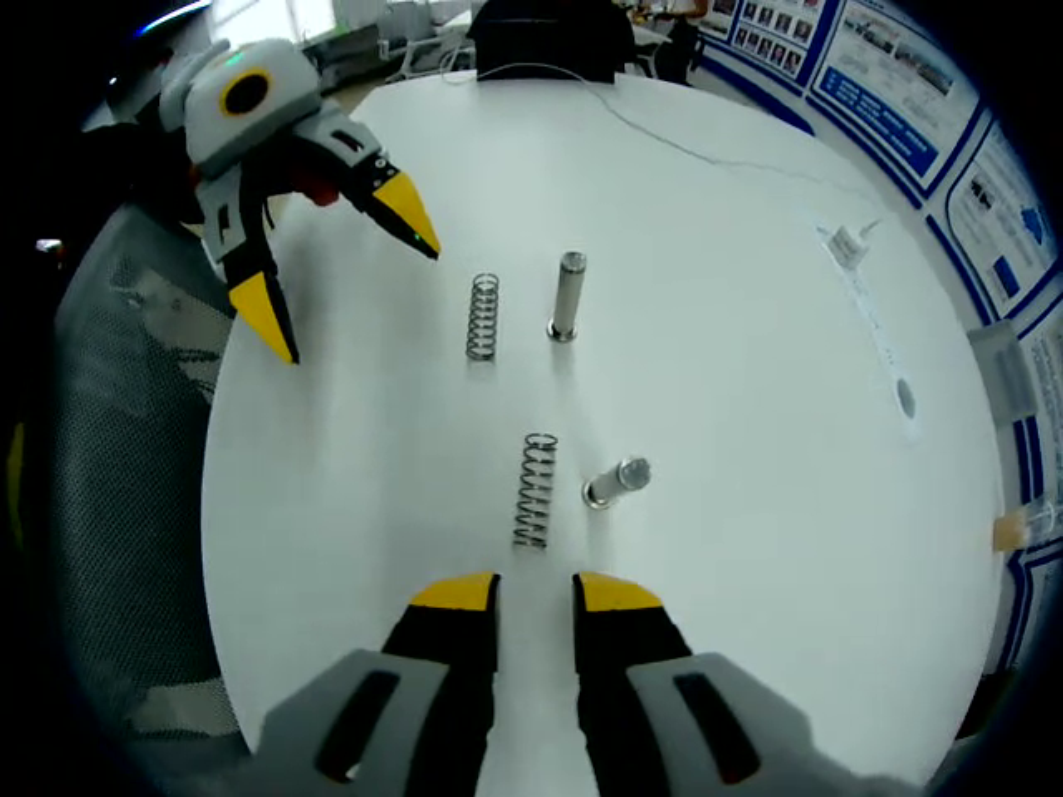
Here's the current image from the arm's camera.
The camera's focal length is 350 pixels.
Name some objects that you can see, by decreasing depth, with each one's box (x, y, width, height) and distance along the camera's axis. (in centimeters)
- metal spring: [465, 272, 35, 90]; 20.3 cm
- silver metal pin: [546, 251, 40, 91]; 18.3 cm
- metal spring: [513, 433, 45, 117]; 16.3 cm
- silver metal pin: [581, 457, 70, 53]; 11.0 cm

